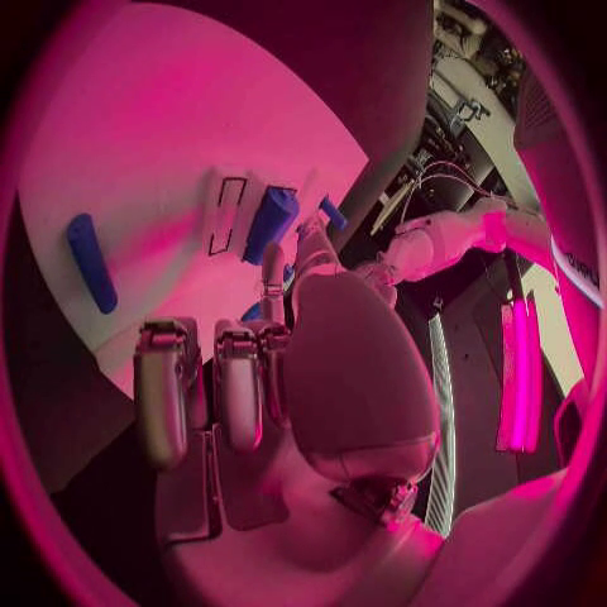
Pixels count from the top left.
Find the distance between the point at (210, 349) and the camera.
29.6 centimeters
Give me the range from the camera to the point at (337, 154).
18.1 centimeters
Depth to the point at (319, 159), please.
16.5 centimeters
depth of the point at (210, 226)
11.3 centimeters
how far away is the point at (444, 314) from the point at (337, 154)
296.4 centimeters
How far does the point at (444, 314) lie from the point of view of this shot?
208.5 centimeters
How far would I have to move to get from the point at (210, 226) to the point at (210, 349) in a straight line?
24.2 centimeters
